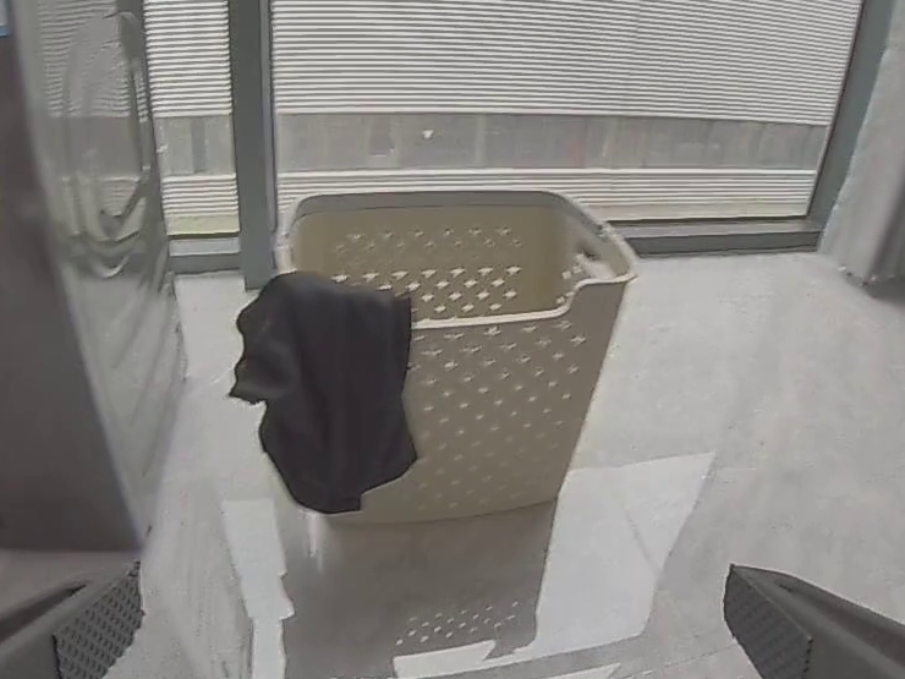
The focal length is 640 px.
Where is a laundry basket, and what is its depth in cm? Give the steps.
Location: (516, 277)
Edges: (459, 191), (463, 516)
Size in pixels = sqrt((463 - 459)^2 + (516 - 191)^2) = 325 px
Actual size: about 41.9 cm
Distance = focal length * actual size / size in pixels = 640 * 41.9 / 325 = 82.5 cm
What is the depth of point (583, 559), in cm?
72.9
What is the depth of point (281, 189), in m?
1.32
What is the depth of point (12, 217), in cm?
47.1
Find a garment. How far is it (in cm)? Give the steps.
Location: (329, 349)
Edges: (233, 395), (402, 390)
Size in pixels = sqrt((402 - 233)^2 + (395 - 390)^2) = 169 px
Actual size: about 15.8 cm
Distance = focal length * actual size / size in pixels = 640 * 15.8 / 169 = 59.8 cm
